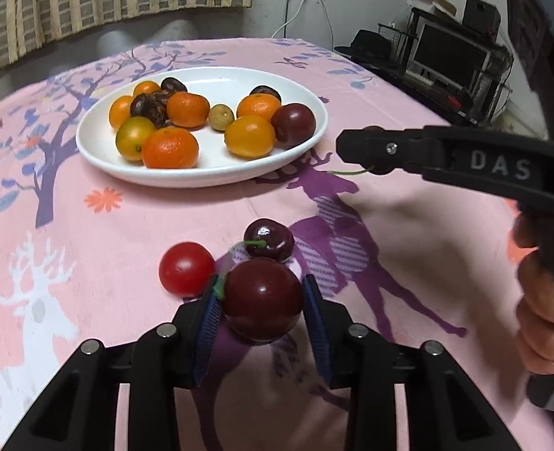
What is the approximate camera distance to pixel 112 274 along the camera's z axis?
13.4 cm

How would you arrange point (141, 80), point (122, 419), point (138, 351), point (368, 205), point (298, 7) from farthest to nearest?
1. point (298, 7)
2. point (141, 80)
3. point (368, 205)
4. point (122, 419)
5. point (138, 351)

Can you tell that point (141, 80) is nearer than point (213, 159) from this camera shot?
No

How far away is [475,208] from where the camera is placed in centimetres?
22.2

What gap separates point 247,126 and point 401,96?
34.7cm

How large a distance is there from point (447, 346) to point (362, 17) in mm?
1521

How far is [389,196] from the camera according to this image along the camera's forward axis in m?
0.214

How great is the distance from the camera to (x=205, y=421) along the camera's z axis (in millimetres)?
95

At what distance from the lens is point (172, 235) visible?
16.0 cm

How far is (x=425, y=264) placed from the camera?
172 mm

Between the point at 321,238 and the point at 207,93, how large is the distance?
0.247m

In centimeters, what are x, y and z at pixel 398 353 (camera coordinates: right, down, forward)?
(4.1, 4.3, 7.2)

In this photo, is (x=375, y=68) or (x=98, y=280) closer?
(x=98, y=280)

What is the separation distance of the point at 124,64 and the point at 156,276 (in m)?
0.478

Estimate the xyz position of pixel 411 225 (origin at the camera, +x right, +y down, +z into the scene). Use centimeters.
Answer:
(11.2, 0.1, 19.6)

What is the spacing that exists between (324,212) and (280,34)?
1.129m

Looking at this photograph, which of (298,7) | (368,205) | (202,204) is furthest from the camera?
(298,7)

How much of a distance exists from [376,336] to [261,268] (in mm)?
58

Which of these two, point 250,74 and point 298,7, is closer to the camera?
point 250,74

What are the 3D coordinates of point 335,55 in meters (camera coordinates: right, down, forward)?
(0.143, -0.394, 0.501)

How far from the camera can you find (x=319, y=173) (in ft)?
0.732

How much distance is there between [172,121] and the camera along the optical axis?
22.5cm

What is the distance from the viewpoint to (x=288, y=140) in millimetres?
207
